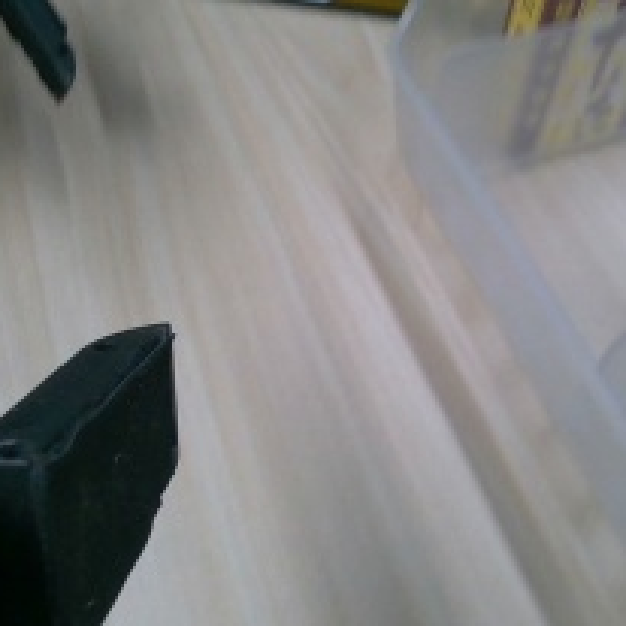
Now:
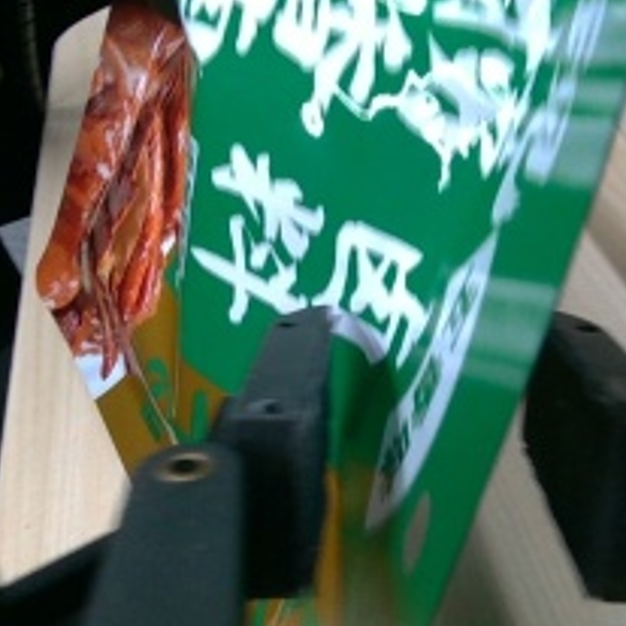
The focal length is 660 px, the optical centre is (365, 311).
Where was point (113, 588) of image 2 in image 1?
on the gripper
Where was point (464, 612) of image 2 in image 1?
out of view
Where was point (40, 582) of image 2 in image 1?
on the gripper
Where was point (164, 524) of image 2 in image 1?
on the gripper
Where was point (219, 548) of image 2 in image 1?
on the gripper
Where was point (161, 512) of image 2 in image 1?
on the gripper
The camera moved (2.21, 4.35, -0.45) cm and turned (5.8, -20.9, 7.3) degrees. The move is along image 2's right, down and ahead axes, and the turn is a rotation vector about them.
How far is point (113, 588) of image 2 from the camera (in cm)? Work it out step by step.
Match in image 1: it moves with the camera, so can't triangulate
Depth by eye ~ 5.2 cm
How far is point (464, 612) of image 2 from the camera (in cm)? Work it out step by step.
Match in image 1: out of view, so can't triangulate
Depth by eye ~ 15.1 cm
